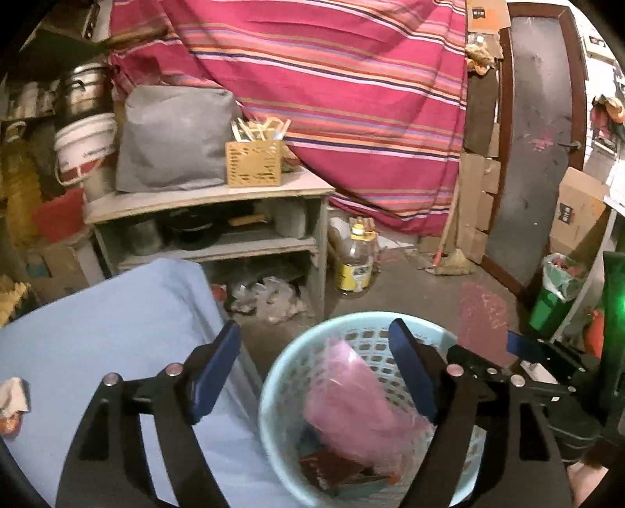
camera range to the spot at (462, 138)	114.2cm
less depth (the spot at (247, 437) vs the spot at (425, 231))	the spot at (247, 437)
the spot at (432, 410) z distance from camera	6.3cm
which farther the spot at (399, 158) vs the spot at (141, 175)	the spot at (399, 158)
